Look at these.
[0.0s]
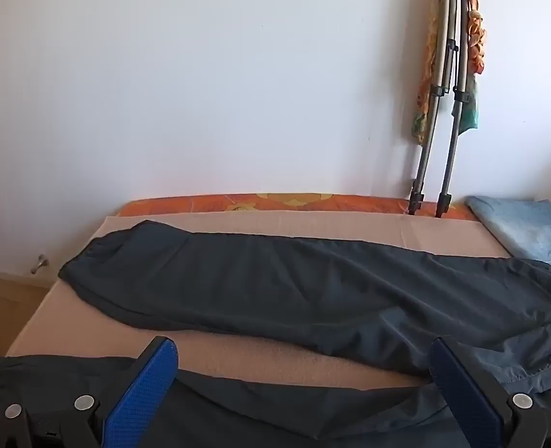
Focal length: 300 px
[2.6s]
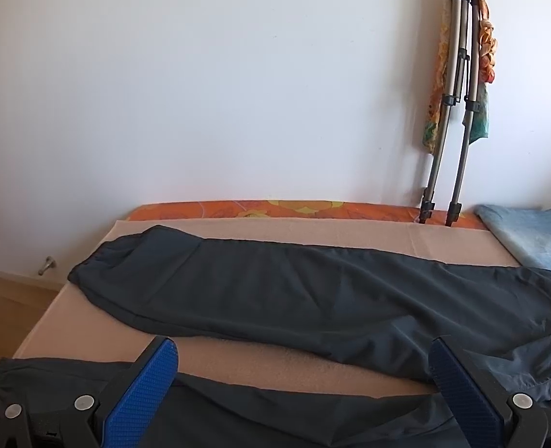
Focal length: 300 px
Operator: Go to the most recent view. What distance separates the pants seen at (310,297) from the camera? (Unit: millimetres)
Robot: 354 mm
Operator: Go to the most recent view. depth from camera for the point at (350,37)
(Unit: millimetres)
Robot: 447 mm
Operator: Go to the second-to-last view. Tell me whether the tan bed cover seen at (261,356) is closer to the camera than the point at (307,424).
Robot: no
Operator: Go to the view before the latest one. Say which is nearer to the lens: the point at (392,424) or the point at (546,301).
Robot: the point at (392,424)
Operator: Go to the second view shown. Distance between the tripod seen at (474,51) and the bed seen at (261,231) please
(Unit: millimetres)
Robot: 493 mm
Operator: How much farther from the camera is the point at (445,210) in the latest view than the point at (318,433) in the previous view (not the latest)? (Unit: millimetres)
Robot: 382 mm
